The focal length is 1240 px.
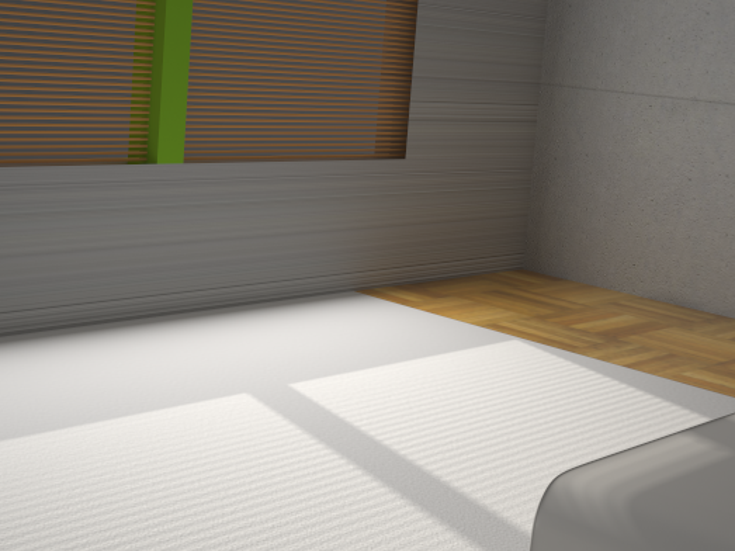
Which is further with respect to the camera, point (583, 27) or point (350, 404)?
point (583, 27)

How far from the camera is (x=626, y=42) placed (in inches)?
260

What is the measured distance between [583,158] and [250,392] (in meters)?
3.12

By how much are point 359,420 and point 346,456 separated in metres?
0.36

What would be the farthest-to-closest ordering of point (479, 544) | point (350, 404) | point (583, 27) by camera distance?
point (583, 27), point (350, 404), point (479, 544)

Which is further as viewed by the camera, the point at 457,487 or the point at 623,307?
the point at 623,307

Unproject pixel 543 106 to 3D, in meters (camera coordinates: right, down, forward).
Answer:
(1.01, -0.97, 7.05)

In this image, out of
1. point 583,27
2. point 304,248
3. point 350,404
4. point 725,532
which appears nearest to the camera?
point 725,532

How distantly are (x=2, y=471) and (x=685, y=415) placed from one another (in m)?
2.38

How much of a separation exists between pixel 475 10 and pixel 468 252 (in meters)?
1.33

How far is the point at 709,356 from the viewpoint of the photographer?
545 cm

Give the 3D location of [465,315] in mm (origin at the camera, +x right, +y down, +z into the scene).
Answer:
(470, 189, 5919)

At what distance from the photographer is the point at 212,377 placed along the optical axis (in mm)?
4597

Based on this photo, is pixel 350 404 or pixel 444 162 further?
pixel 444 162

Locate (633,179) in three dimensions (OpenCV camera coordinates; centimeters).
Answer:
(144, -52, 666)

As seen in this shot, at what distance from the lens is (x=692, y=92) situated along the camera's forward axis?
636 centimetres

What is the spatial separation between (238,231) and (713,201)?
247 cm

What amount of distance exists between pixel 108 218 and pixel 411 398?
5.10 ft

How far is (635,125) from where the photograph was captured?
6.62 m

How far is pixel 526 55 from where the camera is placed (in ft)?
22.7

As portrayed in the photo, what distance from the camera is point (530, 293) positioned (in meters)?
6.57

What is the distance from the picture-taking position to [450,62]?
6475 mm

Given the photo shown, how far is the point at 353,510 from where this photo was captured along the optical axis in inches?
135
